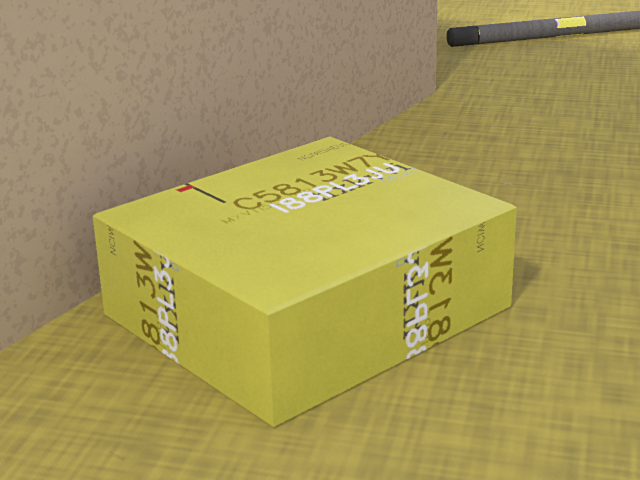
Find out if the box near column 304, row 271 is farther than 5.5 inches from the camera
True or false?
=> True.
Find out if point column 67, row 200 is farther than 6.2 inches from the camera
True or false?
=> True.
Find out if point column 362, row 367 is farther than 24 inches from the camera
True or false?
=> False.
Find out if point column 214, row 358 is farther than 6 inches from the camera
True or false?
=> True.
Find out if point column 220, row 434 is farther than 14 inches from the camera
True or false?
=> False.
